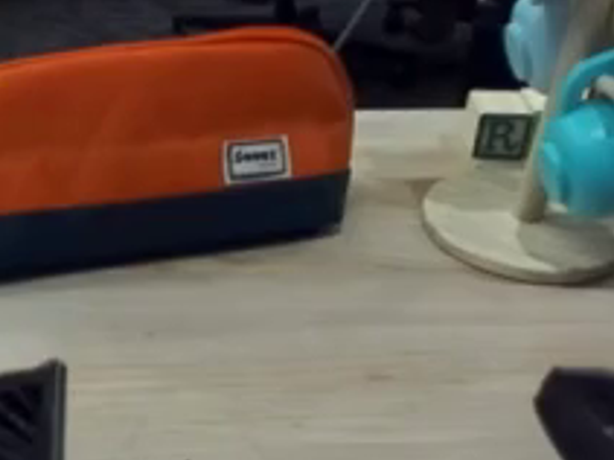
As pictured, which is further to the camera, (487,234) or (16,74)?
(487,234)

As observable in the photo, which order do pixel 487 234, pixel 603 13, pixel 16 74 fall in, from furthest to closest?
pixel 487 234 > pixel 603 13 > pixel 16 74

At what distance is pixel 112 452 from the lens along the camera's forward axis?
16.28 inches

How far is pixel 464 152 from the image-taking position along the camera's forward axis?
66.8 centimetres

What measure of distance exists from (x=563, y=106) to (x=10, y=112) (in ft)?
0.83

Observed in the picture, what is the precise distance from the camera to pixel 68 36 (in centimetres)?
305.5

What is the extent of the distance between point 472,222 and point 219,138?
0.14 metres

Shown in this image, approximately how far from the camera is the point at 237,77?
0.52 meters

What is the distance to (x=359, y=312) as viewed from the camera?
51.6 cm

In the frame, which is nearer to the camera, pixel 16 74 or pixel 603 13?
pixel 16 74

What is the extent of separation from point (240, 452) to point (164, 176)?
0.15 metres

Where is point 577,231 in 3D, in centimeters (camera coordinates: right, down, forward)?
(13.2, 0.2, 57.9)

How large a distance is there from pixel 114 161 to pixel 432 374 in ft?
0.57

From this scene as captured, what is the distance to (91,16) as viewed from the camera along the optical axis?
10.510 feet

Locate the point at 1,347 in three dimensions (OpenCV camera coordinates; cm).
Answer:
(-13.6, 5.3, 45.9)

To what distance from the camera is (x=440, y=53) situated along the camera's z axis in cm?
286.1

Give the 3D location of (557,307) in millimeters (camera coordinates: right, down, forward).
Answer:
(114, 37, 537)

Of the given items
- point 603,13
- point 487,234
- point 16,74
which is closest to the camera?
point 16,74

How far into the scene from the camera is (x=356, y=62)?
9.348 feet

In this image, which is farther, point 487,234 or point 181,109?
point 487,234

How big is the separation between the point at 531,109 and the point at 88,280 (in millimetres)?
282

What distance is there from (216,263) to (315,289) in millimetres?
51

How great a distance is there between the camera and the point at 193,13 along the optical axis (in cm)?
327.2
